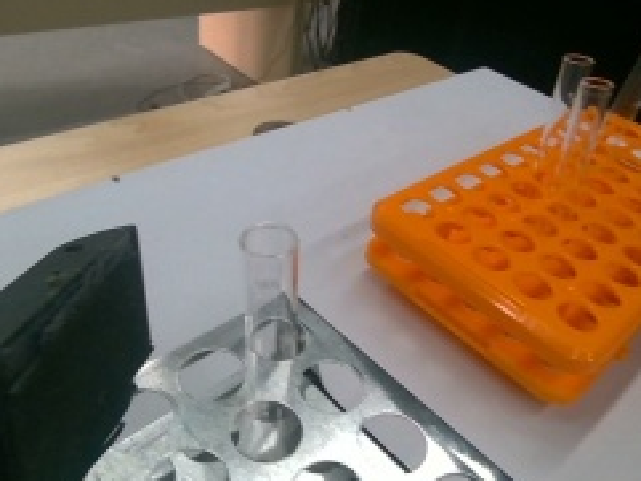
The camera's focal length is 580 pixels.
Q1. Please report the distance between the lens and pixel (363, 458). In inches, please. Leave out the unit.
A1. 5.8

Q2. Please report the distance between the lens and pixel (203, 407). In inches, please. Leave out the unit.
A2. 6.0

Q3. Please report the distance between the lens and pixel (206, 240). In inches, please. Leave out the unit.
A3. 12.6

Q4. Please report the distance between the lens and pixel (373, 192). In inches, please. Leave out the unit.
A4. 14.9

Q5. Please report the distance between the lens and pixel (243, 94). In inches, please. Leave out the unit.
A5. 20.2

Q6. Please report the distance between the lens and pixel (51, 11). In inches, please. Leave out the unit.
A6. 54.7

